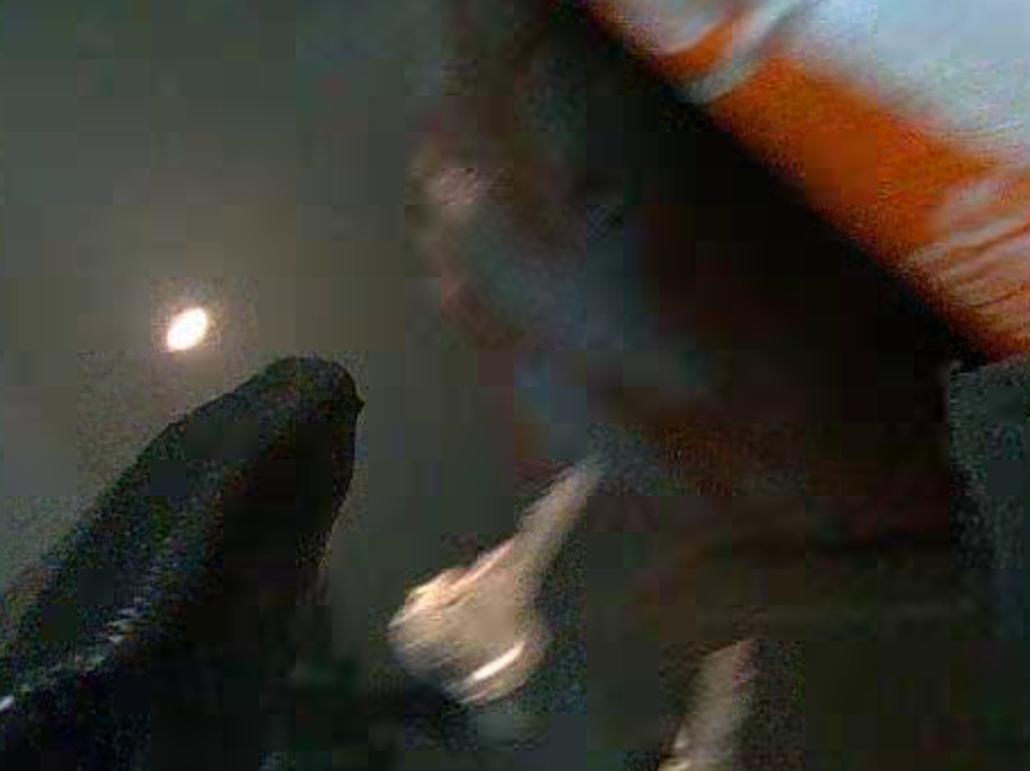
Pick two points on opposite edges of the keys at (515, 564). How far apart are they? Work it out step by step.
Actual span ≈ 5.4 cm
Opposite edges: (438, 683), (579, 468)
Span in the image = sqrt((579 - 438)^2 + (683 - 468)^2) = 257 px
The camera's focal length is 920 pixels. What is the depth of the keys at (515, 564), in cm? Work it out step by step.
Depth = focal length * actual span / span in the image = 920 * 5.4 / 257 = 19.3 cm
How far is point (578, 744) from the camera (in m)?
0.190
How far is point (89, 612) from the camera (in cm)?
6.0
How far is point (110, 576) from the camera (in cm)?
6.3
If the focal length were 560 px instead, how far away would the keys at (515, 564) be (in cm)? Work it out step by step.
Depth = focal length * actual span / span in the image = 560 * 5.4 / 257 = 11.8 cm
